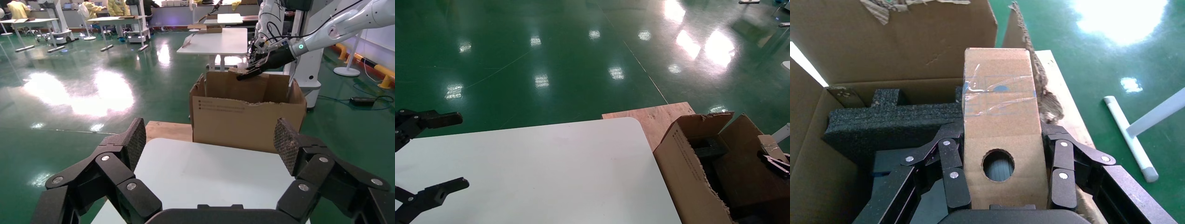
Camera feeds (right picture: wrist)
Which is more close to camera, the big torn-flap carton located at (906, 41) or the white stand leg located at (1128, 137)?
Of the big torn-flap carton located at (906, 41) and the white stand leg located at (1128, 137), the one in front from the camera's view is the big torn-flap carton.

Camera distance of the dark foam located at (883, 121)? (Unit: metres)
In camera coordinates, the dark foam located at (883, 121) has a depth of 0.317 meters.

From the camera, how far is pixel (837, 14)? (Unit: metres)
From the viewpoint of this photo, pixel (837, 14) is 0.246 meters away.

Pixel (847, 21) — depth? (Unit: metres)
The distance between the lens and pixel (847, 21) is 0.255 meters.

